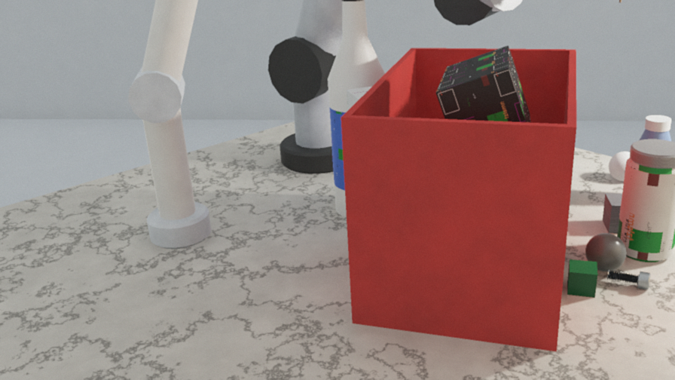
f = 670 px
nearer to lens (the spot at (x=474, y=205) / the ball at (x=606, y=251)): the spot at (x=474, y=205)
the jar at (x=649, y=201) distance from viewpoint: 738 millimeters
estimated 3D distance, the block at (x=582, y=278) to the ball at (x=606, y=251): 53 millimeters
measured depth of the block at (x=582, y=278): 706 millimeters
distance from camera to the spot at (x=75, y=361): 658 millimeters
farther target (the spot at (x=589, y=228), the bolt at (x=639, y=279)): the spot at (x=589, y=228)
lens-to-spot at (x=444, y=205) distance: 608 millimeters
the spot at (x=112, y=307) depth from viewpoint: 746 millimeters
